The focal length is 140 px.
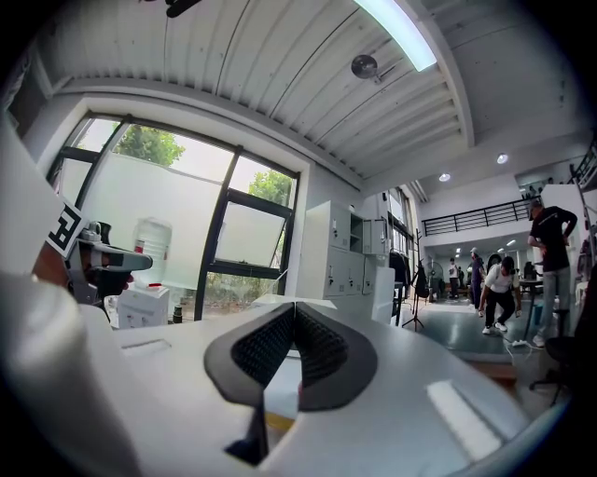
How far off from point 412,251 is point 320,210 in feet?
16.47

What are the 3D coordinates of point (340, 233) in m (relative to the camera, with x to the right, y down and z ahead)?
(0.420, -0.019, 1.308)

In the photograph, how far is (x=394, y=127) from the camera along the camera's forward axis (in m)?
1.24

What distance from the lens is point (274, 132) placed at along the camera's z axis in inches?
56.81

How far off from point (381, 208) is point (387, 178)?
101.4cm

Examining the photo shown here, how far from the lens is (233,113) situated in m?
1.18

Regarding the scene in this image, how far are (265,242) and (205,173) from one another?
1103 mm

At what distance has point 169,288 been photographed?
106.5 cm

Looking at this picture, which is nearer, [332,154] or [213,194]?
[213,194]

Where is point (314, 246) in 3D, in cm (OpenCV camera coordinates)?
(18.4, 10.7, 135.8)

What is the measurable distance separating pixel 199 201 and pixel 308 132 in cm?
157.0

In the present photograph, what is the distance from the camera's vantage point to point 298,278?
145.1cm

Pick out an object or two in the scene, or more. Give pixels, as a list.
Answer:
- water dispenser (147, 293)

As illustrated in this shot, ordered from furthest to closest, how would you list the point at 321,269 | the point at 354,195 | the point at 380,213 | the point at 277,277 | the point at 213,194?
the point at 380,213 → the point at 354,195 → the point at 277,277 → the point at 213,194 → the point at 321,269

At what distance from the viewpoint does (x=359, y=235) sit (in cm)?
155.8

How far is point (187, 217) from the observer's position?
124.4 cm

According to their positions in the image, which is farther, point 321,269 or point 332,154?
point 332,154

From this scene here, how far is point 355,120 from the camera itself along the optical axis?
4.286 feet
